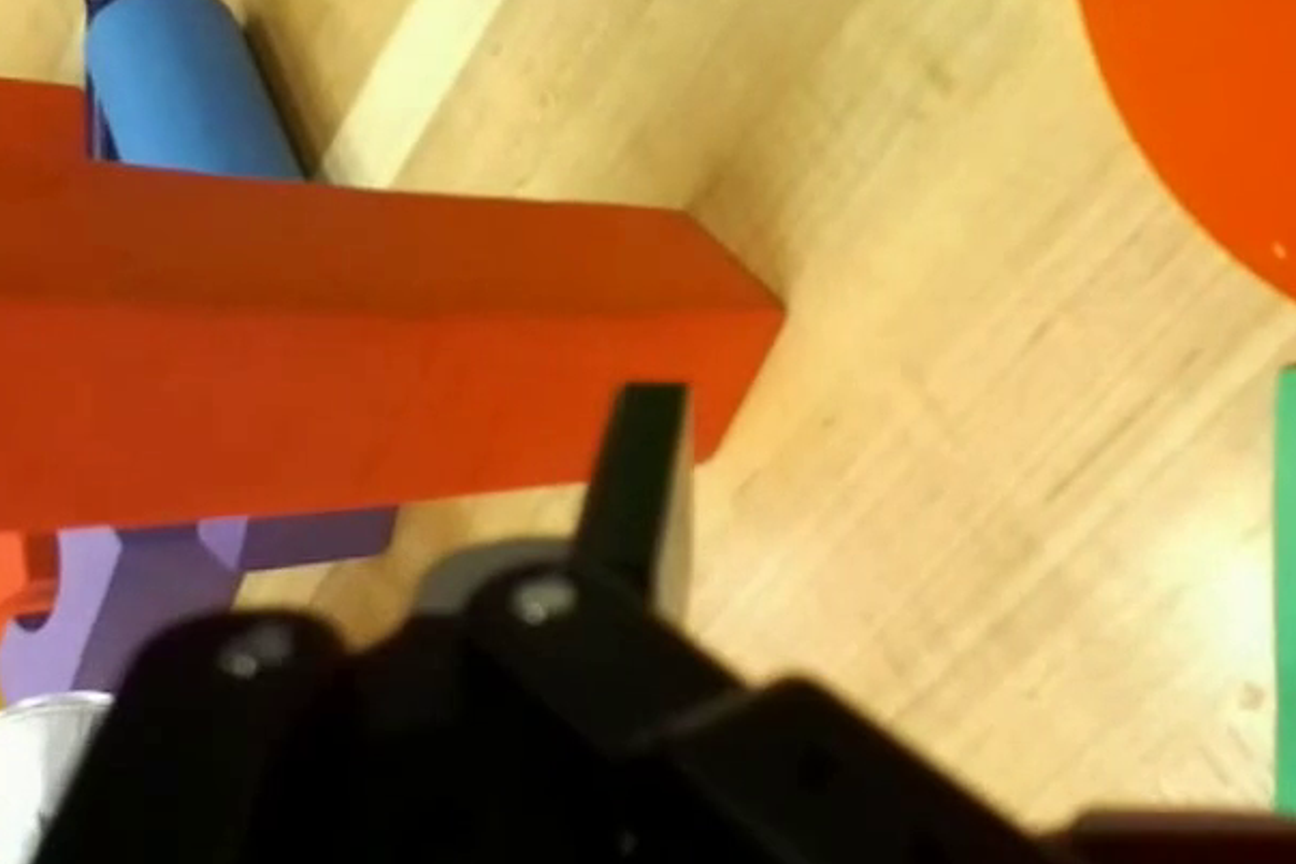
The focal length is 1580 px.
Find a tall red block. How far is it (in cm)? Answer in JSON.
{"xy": [82, 344], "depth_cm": 18.8}
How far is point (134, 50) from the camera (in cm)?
38.3
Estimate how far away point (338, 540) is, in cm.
35.4
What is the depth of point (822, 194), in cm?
28.4
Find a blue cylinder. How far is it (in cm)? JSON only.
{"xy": [188, 104], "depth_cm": 37.5}
